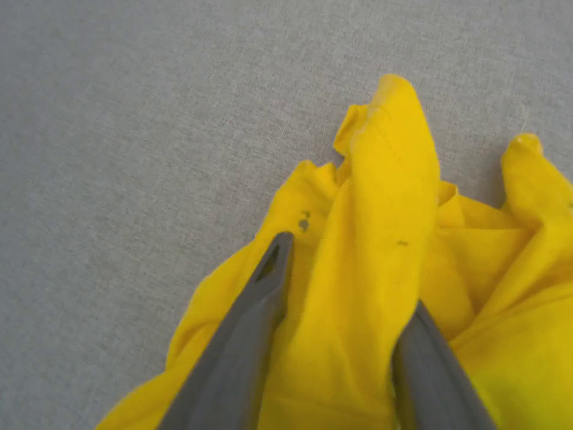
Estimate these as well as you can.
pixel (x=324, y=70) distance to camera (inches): 6
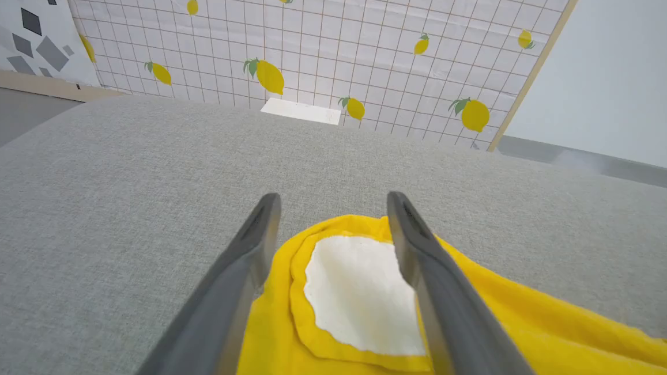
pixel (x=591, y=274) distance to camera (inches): 8
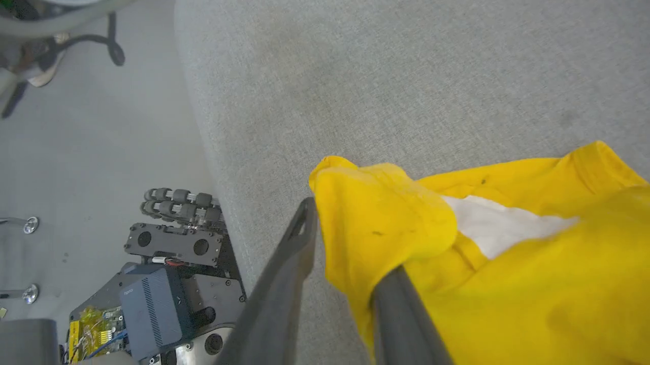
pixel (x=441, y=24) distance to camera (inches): 7
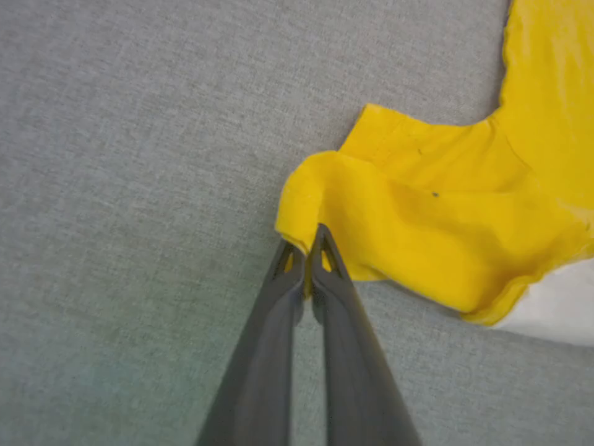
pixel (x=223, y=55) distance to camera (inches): 5
